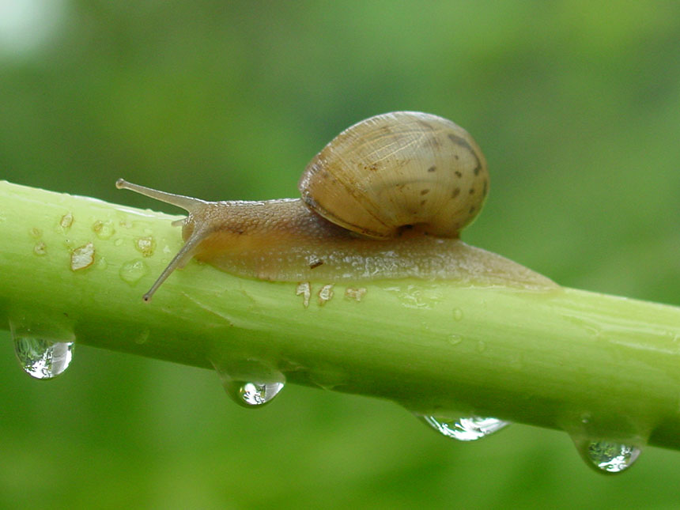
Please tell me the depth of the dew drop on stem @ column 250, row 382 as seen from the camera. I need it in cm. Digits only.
5.9
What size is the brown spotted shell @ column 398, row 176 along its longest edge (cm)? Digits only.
1.4
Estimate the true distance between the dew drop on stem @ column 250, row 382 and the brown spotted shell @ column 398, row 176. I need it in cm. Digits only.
2.4
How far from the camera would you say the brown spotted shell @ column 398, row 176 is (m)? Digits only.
0.076
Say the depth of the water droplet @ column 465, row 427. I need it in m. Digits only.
0.061
